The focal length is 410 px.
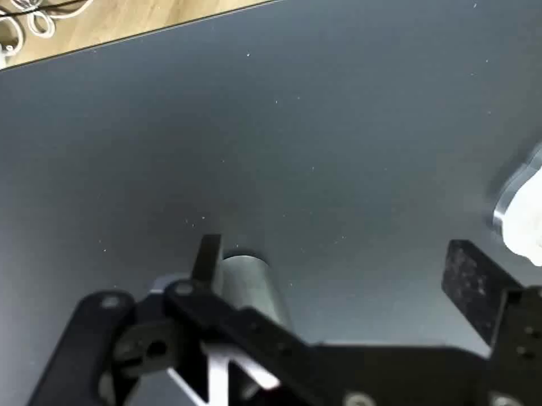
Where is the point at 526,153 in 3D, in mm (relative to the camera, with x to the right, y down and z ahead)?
(348, -67, 578)

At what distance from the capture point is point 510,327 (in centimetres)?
9.5

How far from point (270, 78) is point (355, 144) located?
0.134 metres

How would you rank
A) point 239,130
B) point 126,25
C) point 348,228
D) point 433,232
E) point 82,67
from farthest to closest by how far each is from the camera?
point 126,25 > point 433,232 > point 348,228 > point 239,130 > point 82,67

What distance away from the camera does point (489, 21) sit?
48.6 cm

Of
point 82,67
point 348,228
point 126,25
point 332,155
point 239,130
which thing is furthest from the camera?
point 126,25

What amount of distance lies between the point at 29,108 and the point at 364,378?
1.406 feet

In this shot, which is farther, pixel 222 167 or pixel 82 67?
pixel 222 167

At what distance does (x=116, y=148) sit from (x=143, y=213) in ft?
0.271

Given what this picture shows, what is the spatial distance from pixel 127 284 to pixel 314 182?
264mm

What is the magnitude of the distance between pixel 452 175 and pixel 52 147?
1.602ft

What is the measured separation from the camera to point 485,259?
0.140 metres

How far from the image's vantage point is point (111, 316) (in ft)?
0.328

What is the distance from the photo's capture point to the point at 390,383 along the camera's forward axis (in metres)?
0.085

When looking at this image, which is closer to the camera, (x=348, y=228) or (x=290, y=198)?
(x=290, y=198)

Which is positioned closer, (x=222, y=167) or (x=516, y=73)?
(x=222, y=167)

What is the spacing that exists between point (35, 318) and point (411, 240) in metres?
0.503

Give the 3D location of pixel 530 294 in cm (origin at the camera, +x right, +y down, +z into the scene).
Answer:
(7.3, 2.6, 11.9)

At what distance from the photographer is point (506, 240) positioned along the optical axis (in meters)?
0.607

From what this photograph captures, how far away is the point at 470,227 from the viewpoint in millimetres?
608

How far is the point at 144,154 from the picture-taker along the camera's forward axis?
44.7 centimetres

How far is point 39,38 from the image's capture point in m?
1.003

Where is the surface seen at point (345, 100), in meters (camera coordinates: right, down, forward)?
(0.085, -0.118, 0.479)
